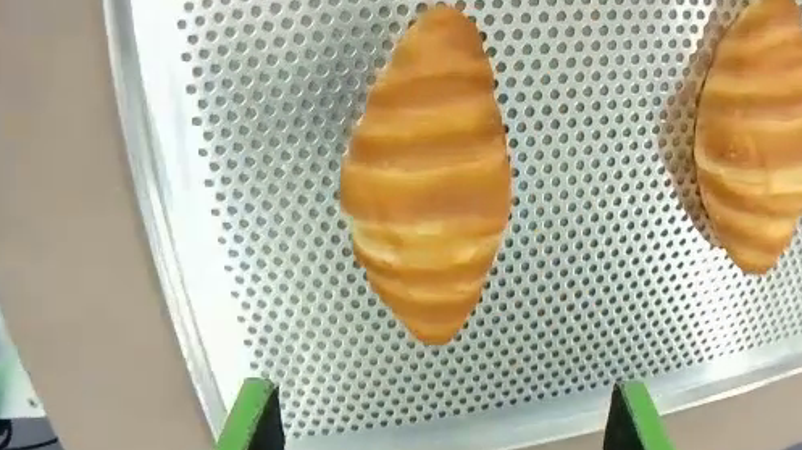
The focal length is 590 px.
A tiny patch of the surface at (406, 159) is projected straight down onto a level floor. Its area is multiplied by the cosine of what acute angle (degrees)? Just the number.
29
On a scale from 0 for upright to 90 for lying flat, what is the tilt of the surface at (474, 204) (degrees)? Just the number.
74
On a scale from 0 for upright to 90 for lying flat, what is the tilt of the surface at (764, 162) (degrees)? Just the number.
60
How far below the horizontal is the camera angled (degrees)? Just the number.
67
